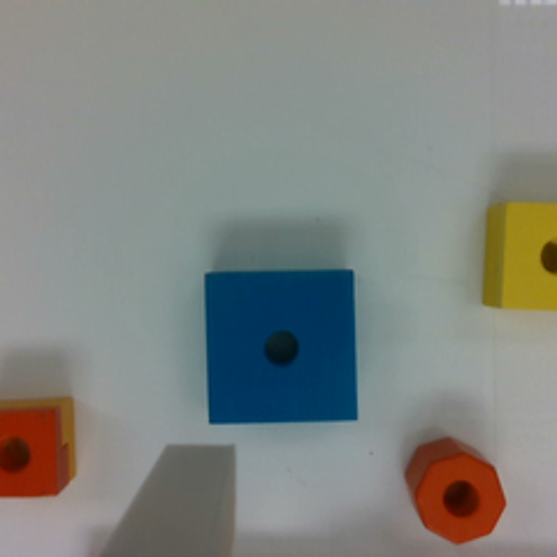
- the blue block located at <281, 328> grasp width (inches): 3
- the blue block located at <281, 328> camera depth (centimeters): 33
